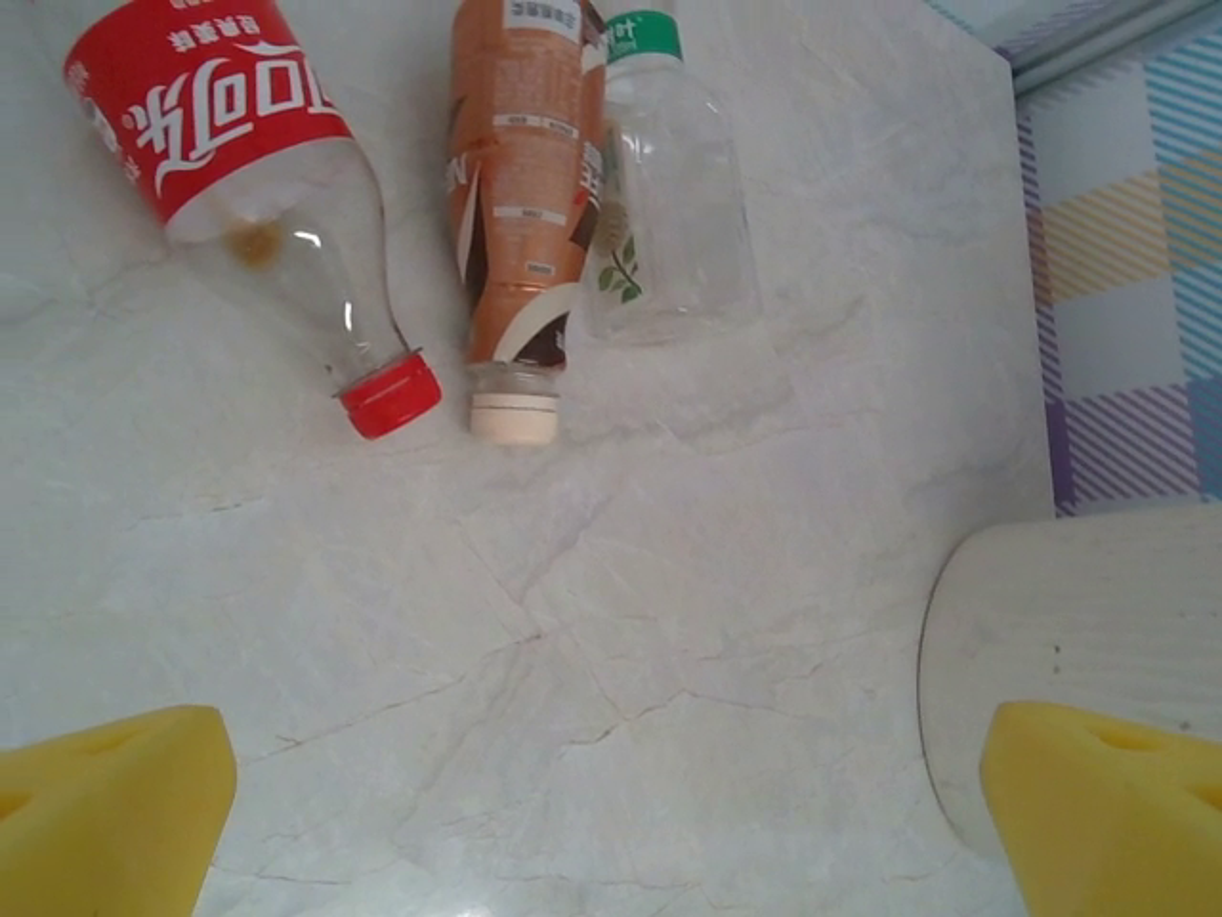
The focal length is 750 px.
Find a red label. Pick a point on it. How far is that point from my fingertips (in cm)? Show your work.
Where the fingertips would meet: pixel (606, 744), depth ≈ 9.3 cm
Red label: pixel (193, 86), depth ≈ 19.0 cm
Forward = object depth − fingertip depth = 19.0 − 9.3 = 9.7 cm
Right of the fingertips ≈ -10.5 cm
Down from the fingertips ≈ -13.1 cm
Total distance = √(forward² + right² + down²) = √(9.7² + (-10.5)² + (-13.1)²) = 19.4 cm
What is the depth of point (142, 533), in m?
0.223
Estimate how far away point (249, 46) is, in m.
0.196
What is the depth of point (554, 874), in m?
0.291
